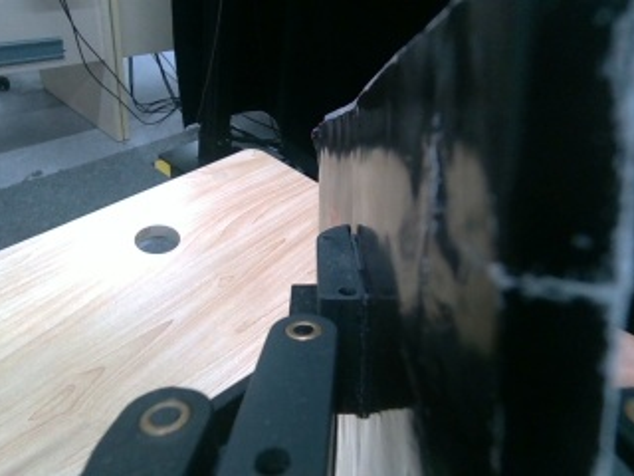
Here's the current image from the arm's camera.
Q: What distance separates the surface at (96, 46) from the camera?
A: ~1.426 meters
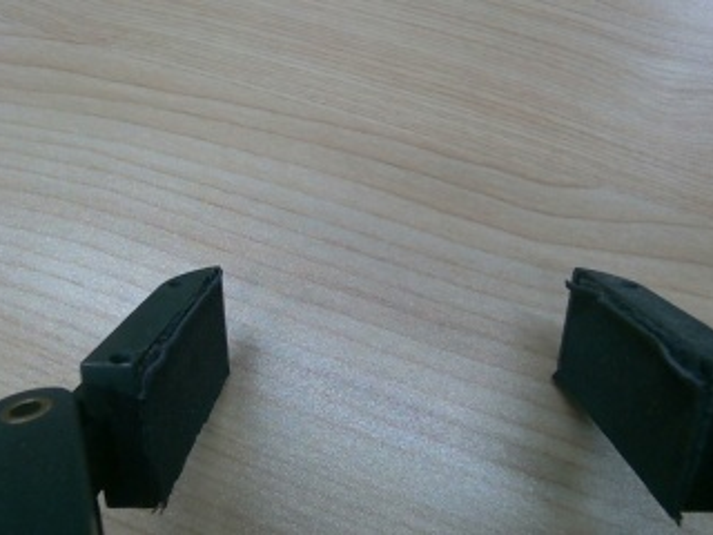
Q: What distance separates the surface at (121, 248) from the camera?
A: ~0.117 meters
